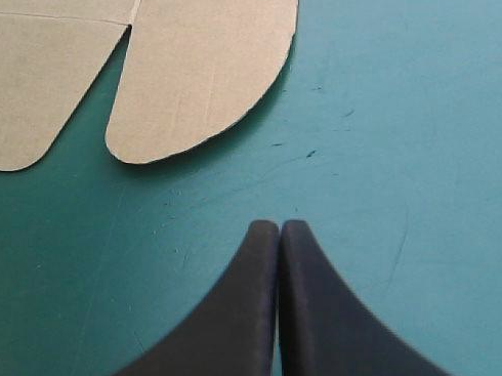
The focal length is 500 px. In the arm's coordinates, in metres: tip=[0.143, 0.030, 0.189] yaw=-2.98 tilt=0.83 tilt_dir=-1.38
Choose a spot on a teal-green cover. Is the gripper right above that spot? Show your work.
Teal-green cover: at (437, 107)
Going straight down, the gripper lands at: (281, 311)
Gap right in the image ≈ 0.080 m
Gap up in the image ≈ 0.100 m
Image right, in the arm's axes = (cos(yaw), sin(yaw)) = (cos(-2.98), sin(-2.98)) = (-0.987, -0.161)
Image up, in the arm's axes = (-sin(yaw), cos(yaw)) = (0.161, -0.987)
Move = gap right × image right + gap up × image up = 0.080 × (-0.987, -0.161) + 0.100 × (0.161, -0.987) = (-0.063, -0.112) m
Goal = tip + move = (0.143, 0.030) + (-0.063, -0.112) = (0.080, -0.082) m
Length of the move = √((-0.063)² + (-0.112)²) = 0.129 m
Lined up (within 0.02 m)? 0.129 ≥ 0.02, so no
